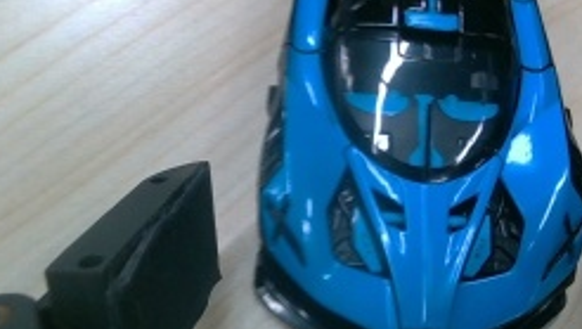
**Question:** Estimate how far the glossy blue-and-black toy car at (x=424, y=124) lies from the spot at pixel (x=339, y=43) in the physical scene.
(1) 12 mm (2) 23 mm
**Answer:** 2

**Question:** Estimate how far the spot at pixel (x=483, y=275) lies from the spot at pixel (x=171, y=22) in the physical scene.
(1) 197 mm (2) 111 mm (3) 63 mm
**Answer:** 2

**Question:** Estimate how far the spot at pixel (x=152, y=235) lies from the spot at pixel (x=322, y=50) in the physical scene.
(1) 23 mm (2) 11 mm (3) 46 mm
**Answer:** 3

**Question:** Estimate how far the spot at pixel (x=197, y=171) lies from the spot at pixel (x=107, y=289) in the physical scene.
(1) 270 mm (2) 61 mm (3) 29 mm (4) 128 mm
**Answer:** 3

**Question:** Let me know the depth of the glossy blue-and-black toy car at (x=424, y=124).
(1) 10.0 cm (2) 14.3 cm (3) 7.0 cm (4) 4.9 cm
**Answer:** 1

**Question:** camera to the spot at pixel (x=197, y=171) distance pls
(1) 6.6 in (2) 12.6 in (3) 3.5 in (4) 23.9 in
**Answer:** 3

